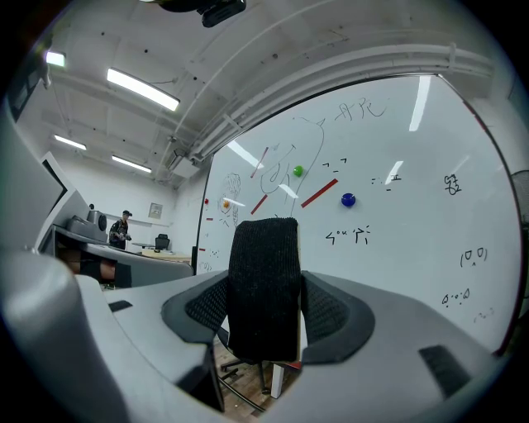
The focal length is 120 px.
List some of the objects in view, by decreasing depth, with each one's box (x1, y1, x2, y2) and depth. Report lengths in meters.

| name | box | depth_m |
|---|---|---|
| framed picture | [149, 203, 163, 219] | 3.803 |
| black office chair | [155, 234, 170, 250] | 3.568 |
| fluorescent ceiling light | [227, 140, 264, 169] | 0.591 |
| blue round magnet | [341, 193, 355, 207] | 0.234 |

